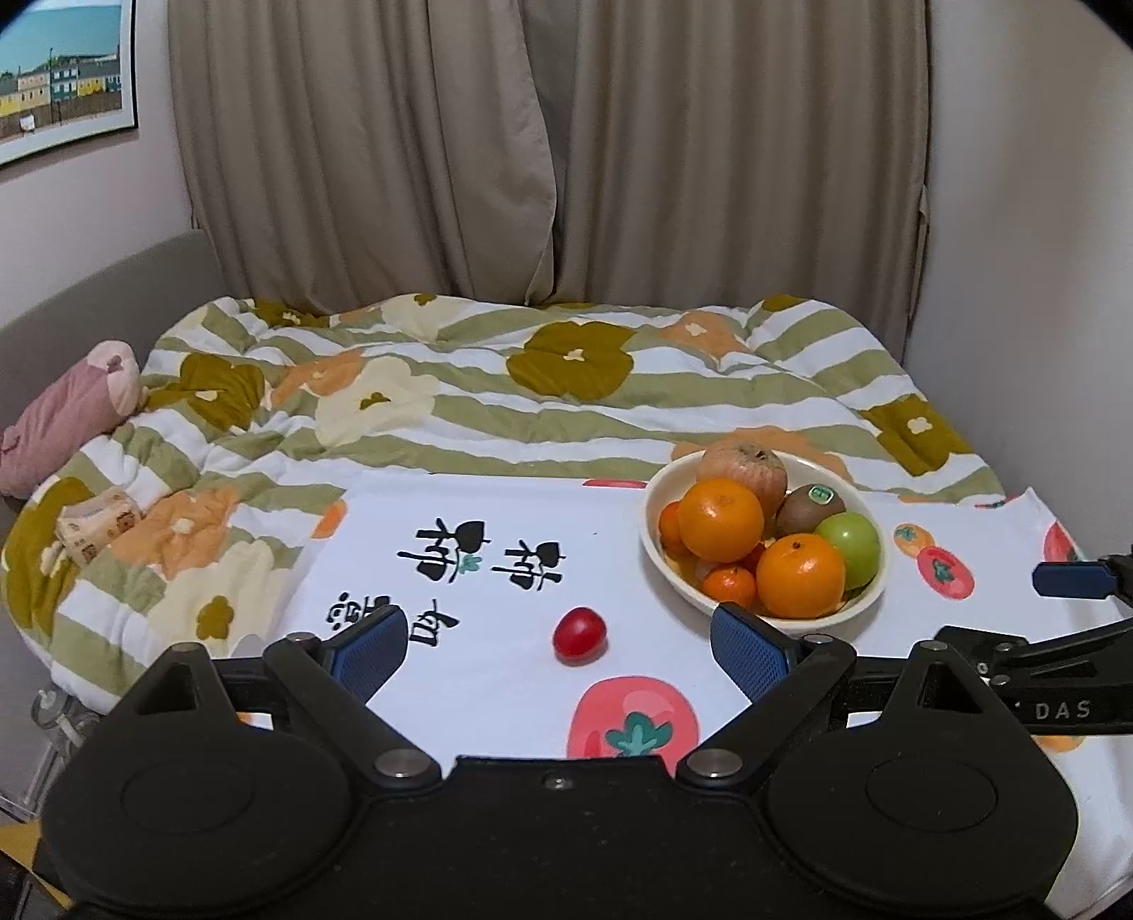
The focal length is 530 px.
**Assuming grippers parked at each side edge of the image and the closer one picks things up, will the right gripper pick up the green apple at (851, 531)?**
Yes

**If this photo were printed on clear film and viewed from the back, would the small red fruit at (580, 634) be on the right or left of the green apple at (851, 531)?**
Right

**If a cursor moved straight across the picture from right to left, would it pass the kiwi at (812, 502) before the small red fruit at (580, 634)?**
Yes

